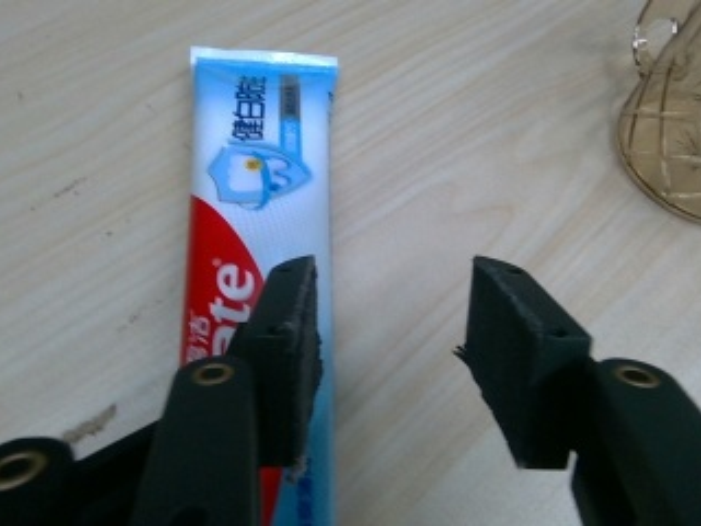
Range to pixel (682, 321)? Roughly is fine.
It's roughly 16 centimeters from the lens.

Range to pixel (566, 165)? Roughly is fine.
It's roughly 19 centimeters from the lens.

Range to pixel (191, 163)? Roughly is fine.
It's roughly 16 centimeters from the lens.

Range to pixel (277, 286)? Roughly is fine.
It's roughly 9 centimeters from the lens.

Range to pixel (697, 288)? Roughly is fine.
It's roughly 17 centimeters from the lens.

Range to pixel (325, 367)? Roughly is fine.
It's roughly 15 centimeters from the lens.

